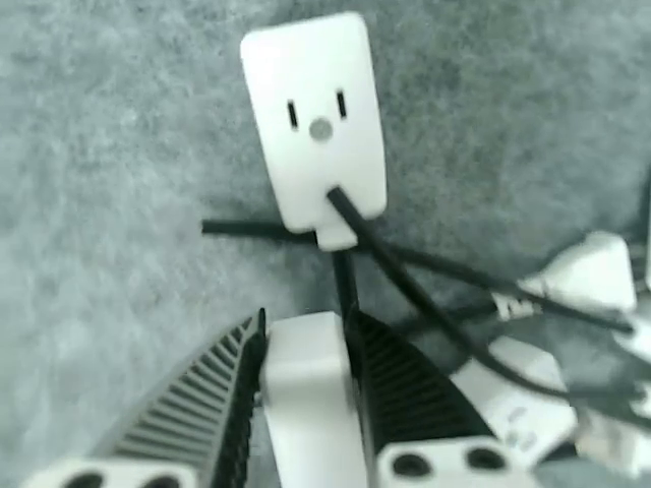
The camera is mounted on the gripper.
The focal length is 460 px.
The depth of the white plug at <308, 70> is 0.106 m.
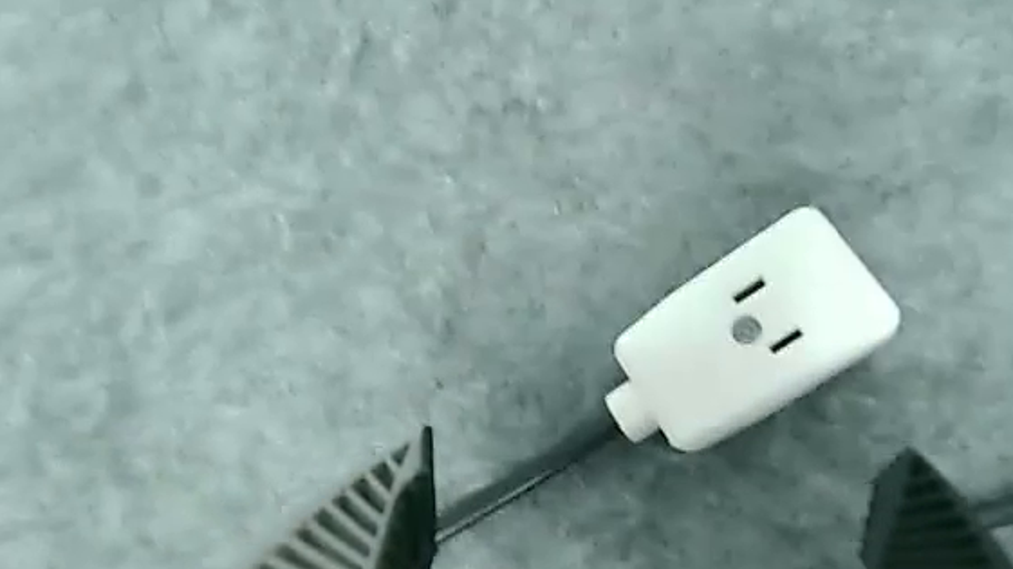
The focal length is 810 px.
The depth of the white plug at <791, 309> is 0.159 m.
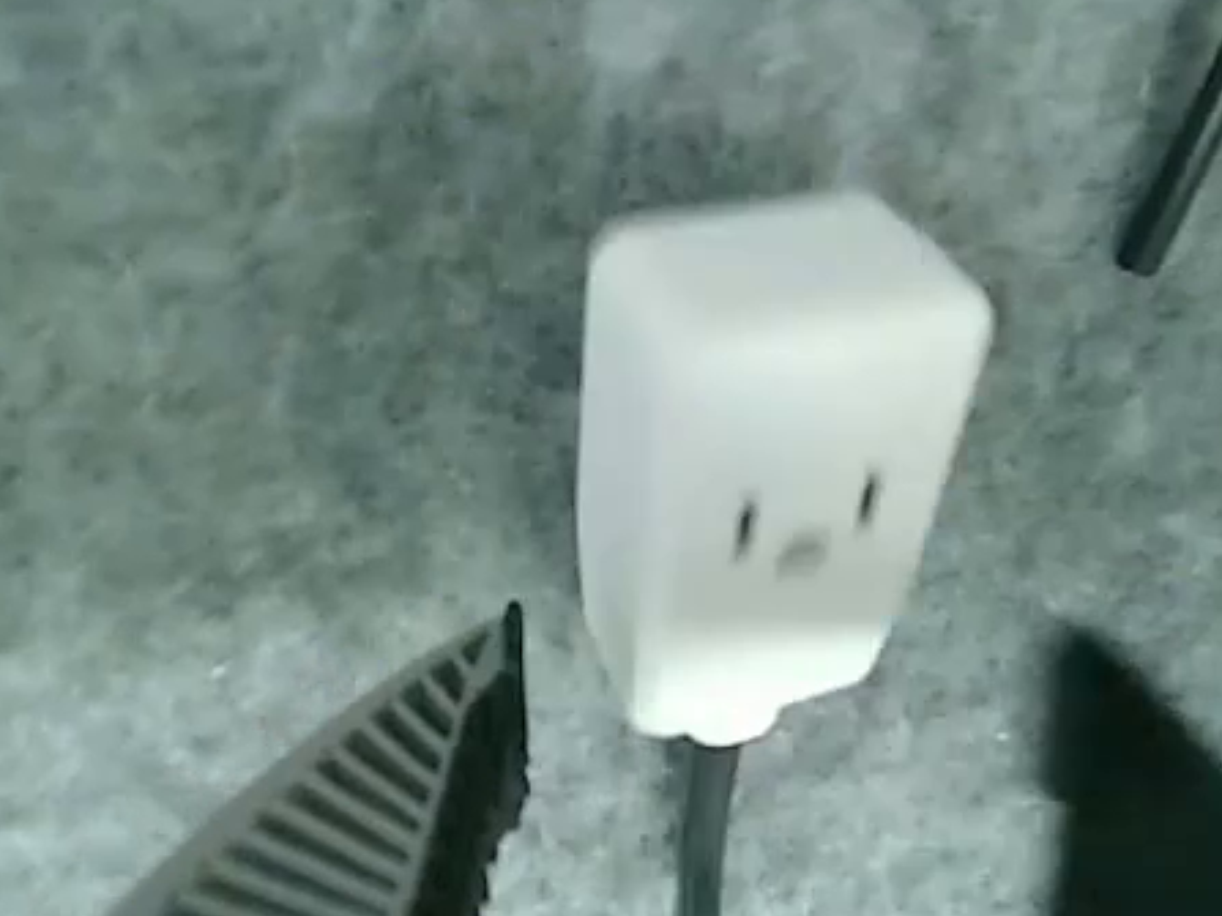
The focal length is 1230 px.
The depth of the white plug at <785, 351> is 0.096 m.
